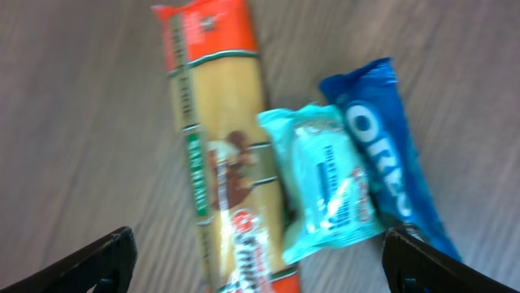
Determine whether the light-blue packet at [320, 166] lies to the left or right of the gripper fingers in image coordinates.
right
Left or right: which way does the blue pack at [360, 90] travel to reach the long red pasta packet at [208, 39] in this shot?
left
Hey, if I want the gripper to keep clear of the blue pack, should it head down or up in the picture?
down
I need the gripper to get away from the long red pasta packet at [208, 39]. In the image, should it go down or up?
down
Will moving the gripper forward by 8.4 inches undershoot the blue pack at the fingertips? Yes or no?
no
